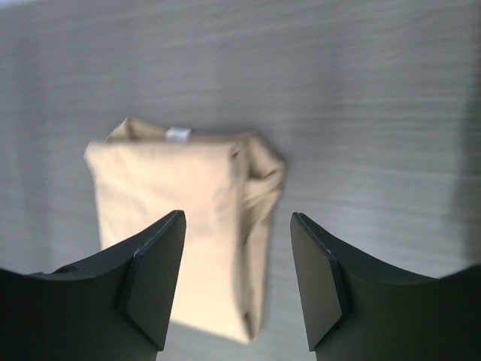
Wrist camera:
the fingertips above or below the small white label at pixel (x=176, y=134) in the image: Below.
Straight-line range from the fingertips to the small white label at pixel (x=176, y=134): 20.8 cm.
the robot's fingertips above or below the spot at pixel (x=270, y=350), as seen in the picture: Above.
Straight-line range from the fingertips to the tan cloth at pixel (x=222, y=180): 13.2 cm.
